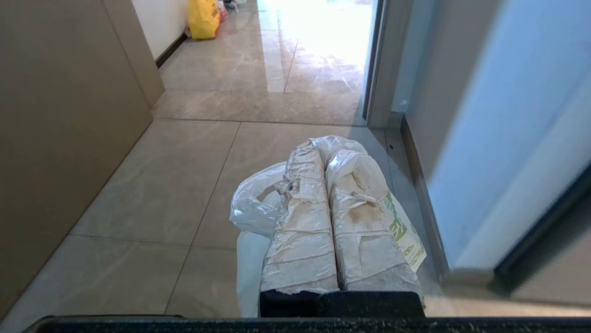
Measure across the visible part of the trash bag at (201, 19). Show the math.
Actual span ≈ 20.5 cm
Opposite edges: (188, 19), (220, 19)
Span in pixels = 220 − 188 = 32 px
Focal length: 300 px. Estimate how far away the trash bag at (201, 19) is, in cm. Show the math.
Distance = focal length × actual span / span in pixels = 300 × 20.5 / 32 = 192.2 cm
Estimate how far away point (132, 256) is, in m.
0.87
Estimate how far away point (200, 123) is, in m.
1.32
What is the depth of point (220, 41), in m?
1.98
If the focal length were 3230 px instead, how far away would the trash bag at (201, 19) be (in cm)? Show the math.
Distance = focal length × actual span / span in pixels = 3230 × 20.5 / 32 = 2069.2 cm
